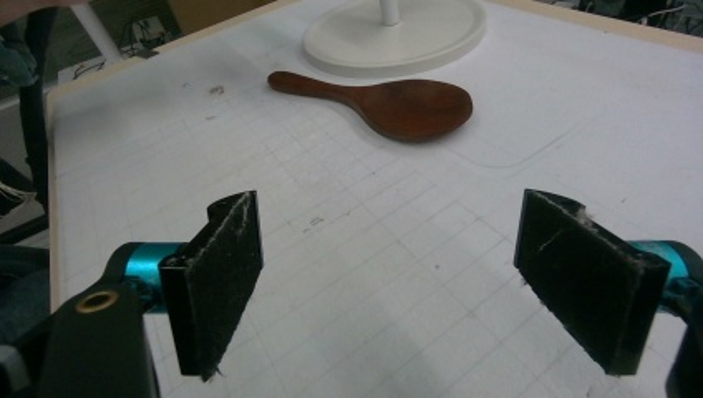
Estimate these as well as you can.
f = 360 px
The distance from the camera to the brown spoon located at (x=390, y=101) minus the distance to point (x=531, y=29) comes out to -7.4 cm.
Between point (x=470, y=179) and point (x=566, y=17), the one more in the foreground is point (x=470, y=179).
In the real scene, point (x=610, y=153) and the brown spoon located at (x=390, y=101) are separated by 16.2 cm, point to point.
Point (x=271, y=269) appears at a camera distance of 21.9 cm.
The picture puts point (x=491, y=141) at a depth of 26.5 cm.
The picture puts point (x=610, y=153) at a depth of 23.8 cm.
